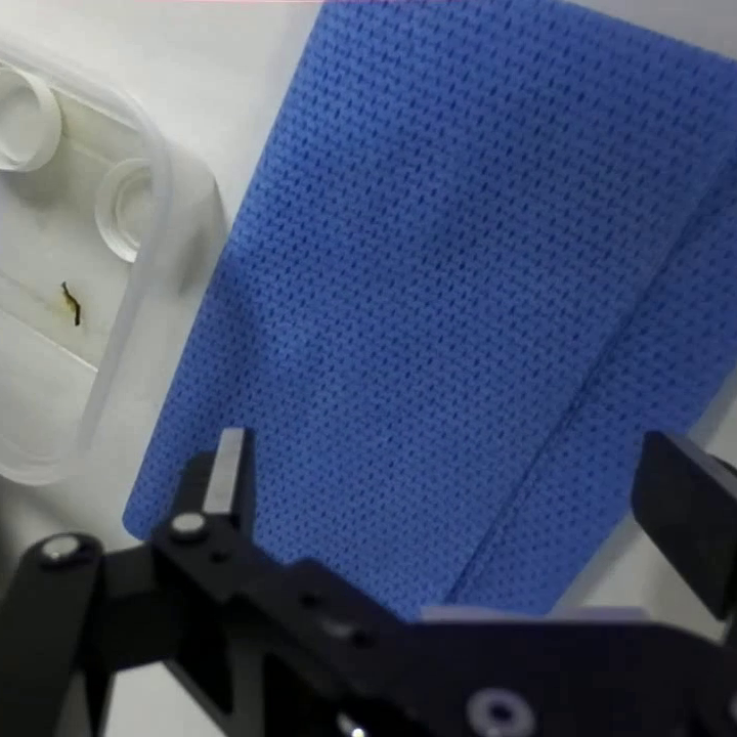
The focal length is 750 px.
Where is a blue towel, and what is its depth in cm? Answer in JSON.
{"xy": [507, 136], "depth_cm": 18.6}
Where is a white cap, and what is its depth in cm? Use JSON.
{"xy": [11, 114], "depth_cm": 25.0}
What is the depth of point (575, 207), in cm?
18.5
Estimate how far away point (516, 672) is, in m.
0.080
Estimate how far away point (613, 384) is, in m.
0.195
